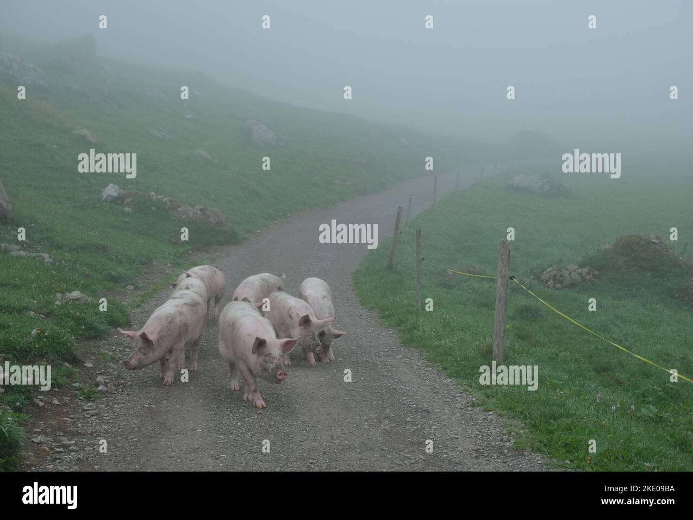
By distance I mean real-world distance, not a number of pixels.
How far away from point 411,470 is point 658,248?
15564 mm

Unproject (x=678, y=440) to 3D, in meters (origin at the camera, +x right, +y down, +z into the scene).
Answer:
(5.02, 2.74, 8.51)

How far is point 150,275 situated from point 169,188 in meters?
11.3

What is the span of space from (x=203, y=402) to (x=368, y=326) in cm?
620

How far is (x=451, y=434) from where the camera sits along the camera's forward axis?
28.2ft

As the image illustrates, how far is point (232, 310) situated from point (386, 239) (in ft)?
52.8

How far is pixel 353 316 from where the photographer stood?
15.8 meters

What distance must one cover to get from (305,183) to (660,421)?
2926 cm

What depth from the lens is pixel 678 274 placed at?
61.1 ft

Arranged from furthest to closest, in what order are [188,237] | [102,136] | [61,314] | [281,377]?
[102,136] → [188,237] → [61,314] → [281,377]

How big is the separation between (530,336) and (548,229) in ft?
60.8

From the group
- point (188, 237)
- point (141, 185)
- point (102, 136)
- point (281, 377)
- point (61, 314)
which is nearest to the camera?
point (281, 377)

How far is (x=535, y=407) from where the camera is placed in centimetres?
928

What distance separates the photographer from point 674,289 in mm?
18027

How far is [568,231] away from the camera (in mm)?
30553

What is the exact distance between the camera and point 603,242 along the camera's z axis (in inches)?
1087

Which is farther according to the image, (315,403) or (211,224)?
(211,224)

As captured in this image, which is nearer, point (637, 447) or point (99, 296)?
point (637, 447)

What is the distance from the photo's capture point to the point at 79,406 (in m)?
8.86

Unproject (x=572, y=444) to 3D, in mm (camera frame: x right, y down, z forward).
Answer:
(3210, 2612, 7981)

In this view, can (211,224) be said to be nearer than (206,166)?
Yes

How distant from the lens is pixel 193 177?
32.2 metres
